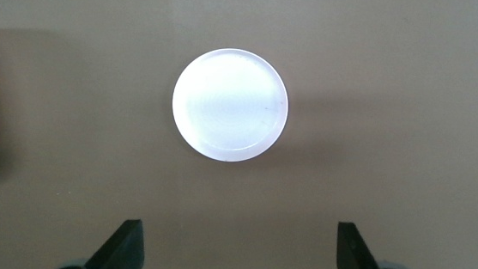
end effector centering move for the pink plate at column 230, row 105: 0.04 m left; 0.02 m up
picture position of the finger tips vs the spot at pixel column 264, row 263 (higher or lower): higher
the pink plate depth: 0.55 m
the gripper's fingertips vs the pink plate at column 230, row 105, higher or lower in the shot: lower
